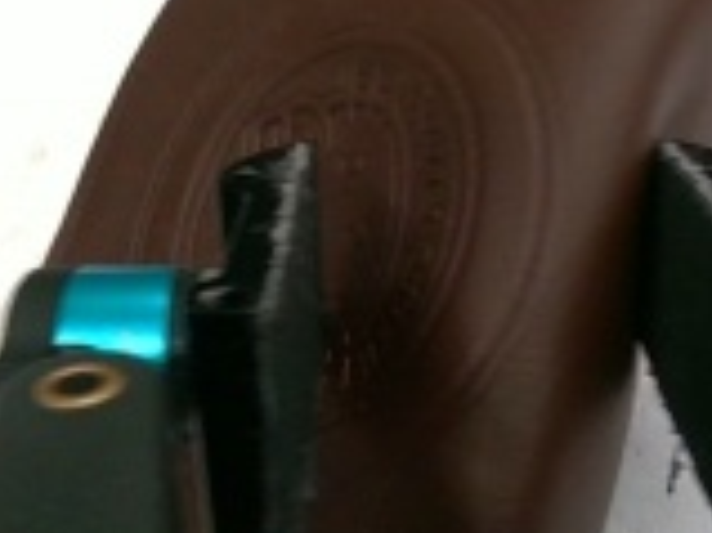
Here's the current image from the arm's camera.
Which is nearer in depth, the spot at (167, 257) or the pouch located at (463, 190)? Should be the pouch located at (463, 190).
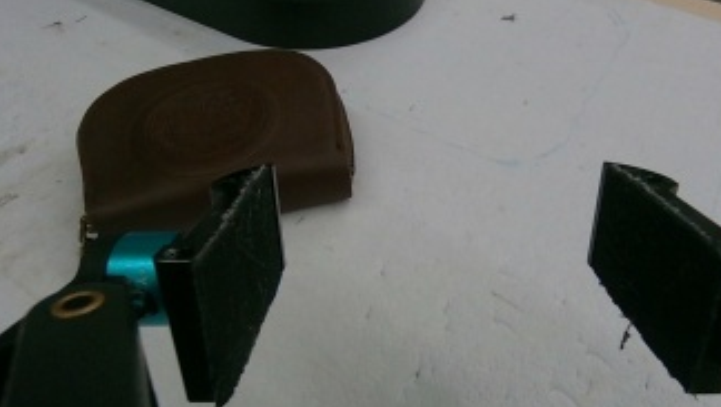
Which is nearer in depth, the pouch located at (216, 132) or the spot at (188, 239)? Should be the spot at (188, 239).
